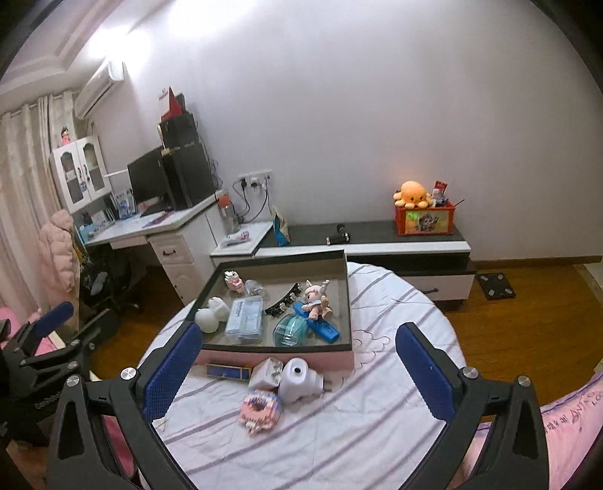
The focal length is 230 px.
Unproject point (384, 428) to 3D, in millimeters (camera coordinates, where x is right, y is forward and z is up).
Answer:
(104, 206, -200)

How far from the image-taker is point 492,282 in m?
1.15

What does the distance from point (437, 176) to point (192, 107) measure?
164.1 cm

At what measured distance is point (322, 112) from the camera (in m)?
1.11

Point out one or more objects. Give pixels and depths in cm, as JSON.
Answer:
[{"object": "pink-sided tray", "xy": [339, 360], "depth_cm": 28.4}, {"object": "pink brick toy", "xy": [260, 411], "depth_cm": 24.2}, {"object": "round worktop", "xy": [396, 377], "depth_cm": 26.2}, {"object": "blue box", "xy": [229, 372], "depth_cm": 31.0}]

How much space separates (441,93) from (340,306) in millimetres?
1317

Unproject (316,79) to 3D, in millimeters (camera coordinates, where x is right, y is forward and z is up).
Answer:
(108, 1009, 1000)

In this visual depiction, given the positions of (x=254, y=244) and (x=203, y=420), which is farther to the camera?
(x=254, y=244)

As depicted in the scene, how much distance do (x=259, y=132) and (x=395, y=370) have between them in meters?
1.40

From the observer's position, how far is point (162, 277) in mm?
2128

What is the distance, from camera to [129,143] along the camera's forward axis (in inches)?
58.37

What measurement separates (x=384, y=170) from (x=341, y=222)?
0.42 meters

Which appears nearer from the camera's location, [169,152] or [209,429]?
[209,429]

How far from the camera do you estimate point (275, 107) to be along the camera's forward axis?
3.780 feet

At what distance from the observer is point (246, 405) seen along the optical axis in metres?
0.25

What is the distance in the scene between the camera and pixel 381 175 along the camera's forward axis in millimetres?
1227

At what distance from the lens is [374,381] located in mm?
268
